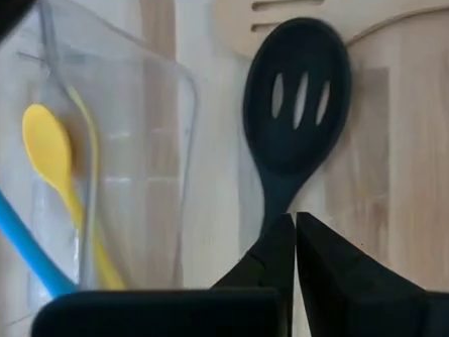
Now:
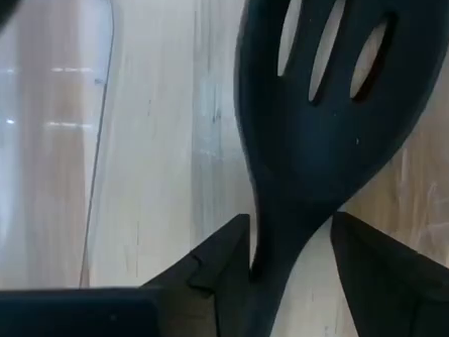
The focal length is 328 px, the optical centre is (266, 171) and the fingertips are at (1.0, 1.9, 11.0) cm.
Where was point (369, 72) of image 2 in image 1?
[325, 109]
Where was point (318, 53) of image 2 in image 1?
[296, 104]
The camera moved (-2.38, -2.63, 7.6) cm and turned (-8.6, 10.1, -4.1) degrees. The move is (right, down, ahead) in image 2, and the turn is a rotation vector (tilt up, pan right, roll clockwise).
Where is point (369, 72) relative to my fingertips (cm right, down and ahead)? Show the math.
In image 1: (325, 109)
Lens distortion: small
Corrected for the turn = (325, 109) rotated by (8.6, -10.1, 4.1) degrees = (274, 60)
Shift in x = 274 - 369 = -95 px
Pixels from centre = 274 - 266 = 8 px
Depth = (focal length * move right - pixels from centre * move ahead) / shift = (328 * (-2.38) - 8 * 7.6) / (-95) = (-780.64 - 60.8) / (-95) = -841.44 / (-95) = 8.9 cm
Right of the camera = (x - centre x) * depth / focal length = (369 - 266) * 8.9 / 328 = 2.8 cm
Down from the camera = (y - centre y) * depth / focal length = (72 - 171) * 8.9 / 328 = -2.7 cm
From the fingertips = (right, down, depth) - fingertips = (2.8, -2.7, 8.9) - (1.0, 1.9, 11.0) = (1.8, -4.6, -2.1) cm
If I closed now, would that point be between the fingertips? no
